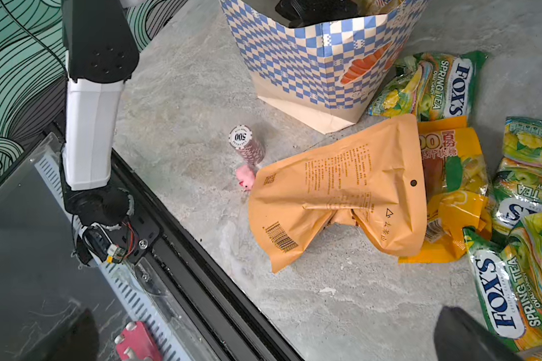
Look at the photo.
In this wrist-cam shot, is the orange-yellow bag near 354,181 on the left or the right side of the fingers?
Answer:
right
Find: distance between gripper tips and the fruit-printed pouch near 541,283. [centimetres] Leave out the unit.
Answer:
43.7
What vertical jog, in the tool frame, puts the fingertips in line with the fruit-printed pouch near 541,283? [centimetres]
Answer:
down: 22.8
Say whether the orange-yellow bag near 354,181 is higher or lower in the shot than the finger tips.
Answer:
higher
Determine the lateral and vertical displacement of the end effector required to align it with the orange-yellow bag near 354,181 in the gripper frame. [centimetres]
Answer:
right: 12.0 and down: 16.8
